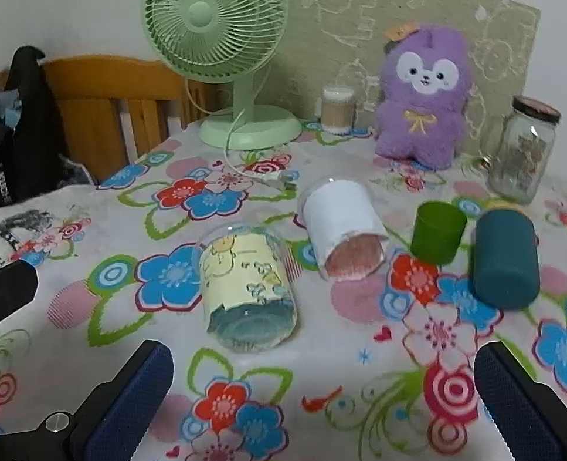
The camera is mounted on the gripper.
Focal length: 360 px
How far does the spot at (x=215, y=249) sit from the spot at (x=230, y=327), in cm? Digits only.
5.7

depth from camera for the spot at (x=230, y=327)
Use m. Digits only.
0.232

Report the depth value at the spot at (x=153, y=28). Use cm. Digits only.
43.5

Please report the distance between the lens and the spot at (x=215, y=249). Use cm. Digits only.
25.4

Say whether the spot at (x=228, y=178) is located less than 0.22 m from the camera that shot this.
No

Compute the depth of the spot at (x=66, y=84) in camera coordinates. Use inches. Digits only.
31.1

